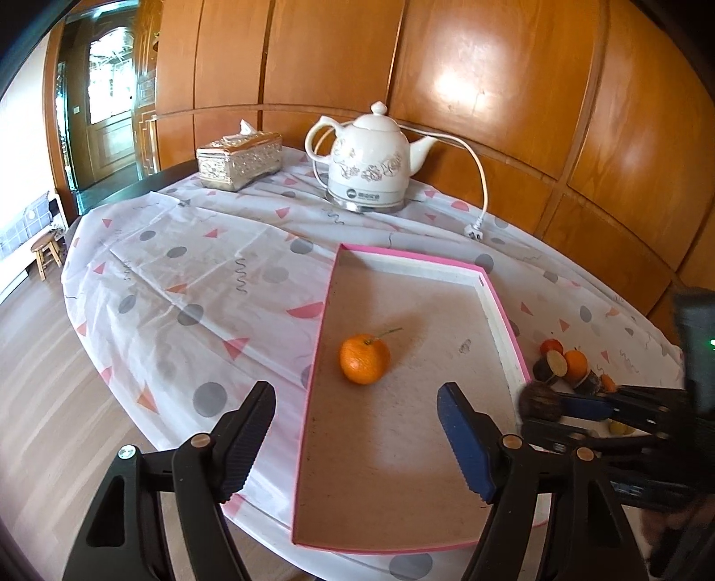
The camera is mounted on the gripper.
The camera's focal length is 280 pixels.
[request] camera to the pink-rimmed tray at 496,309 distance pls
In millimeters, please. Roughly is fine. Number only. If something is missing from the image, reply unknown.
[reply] 279
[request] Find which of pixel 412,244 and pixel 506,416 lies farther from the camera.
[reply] pixel 412,244
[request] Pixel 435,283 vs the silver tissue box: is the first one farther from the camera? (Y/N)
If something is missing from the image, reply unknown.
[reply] N
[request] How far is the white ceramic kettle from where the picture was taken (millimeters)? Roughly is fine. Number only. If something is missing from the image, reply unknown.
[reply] 399
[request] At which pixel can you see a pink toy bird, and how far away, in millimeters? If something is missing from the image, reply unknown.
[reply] unknown
